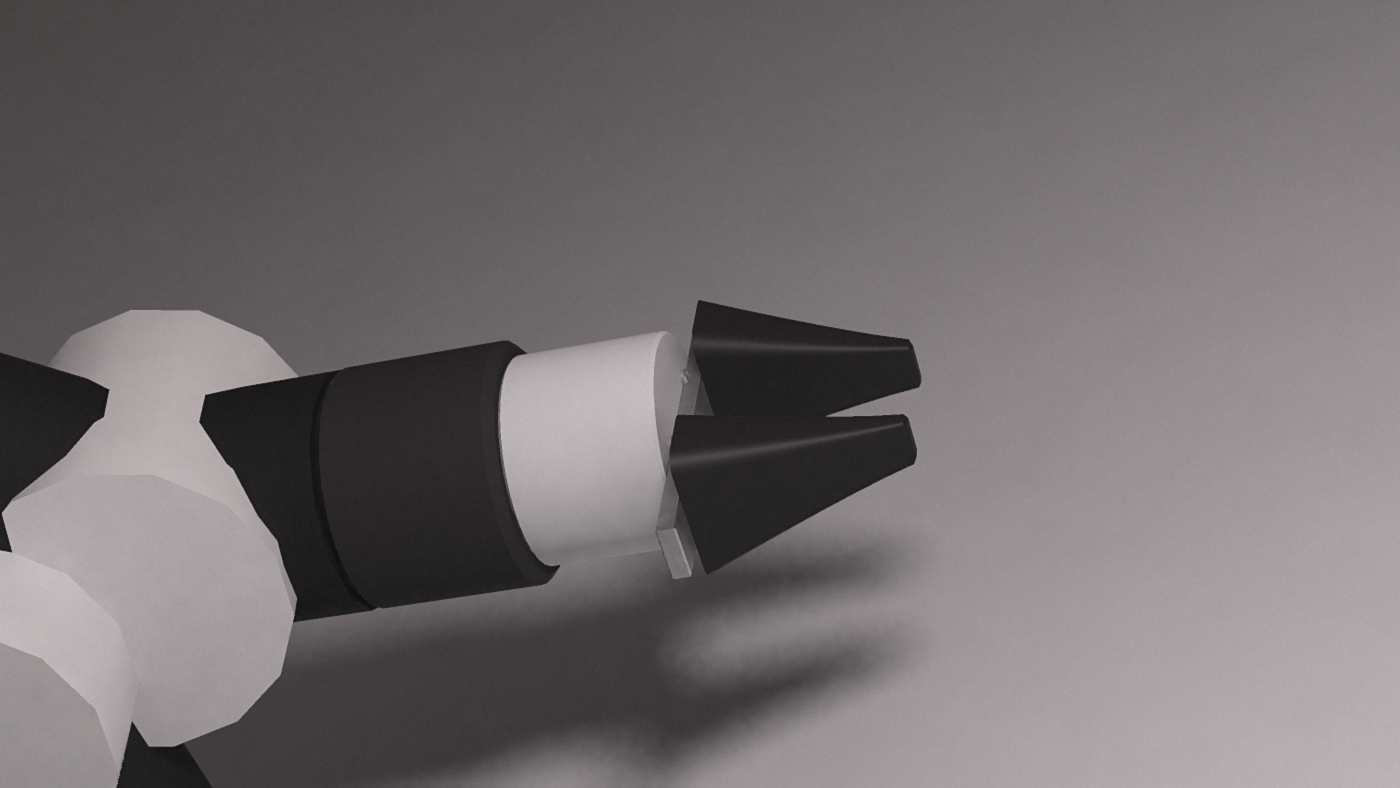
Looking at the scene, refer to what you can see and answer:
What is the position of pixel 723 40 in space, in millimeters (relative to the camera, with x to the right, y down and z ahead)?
(13, -191, 1405)

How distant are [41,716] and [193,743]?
0.28 metres

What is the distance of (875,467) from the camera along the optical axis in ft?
2.43

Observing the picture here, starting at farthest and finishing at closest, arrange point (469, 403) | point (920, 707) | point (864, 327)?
point (864, 327), point (920, 707), point (469, 403)

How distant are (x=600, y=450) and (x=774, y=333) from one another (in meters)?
0.07

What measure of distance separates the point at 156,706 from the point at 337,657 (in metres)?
0.24

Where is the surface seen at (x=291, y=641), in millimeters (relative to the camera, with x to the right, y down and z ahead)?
(-164, 99, 1044)

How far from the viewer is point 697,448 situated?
72.9cm

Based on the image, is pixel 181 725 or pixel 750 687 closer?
pixel 181 725

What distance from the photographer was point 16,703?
2.386 feet

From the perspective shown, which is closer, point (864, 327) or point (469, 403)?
point (469, 403)

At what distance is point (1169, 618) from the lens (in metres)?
0.82

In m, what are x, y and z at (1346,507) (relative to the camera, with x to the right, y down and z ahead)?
(0.208, 0.037, 0.836)

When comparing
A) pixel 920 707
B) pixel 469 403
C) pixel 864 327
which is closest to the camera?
pixel 469 403

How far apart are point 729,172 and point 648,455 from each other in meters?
0.53

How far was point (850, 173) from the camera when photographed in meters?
1.20

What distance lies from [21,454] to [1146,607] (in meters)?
0.35

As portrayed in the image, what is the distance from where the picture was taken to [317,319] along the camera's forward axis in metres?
1.31

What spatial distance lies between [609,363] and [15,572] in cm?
18.1

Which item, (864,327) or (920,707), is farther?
(864,327)

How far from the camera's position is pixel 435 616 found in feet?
3.33

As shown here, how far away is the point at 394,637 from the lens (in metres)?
1.01

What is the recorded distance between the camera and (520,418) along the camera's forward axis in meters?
0.75
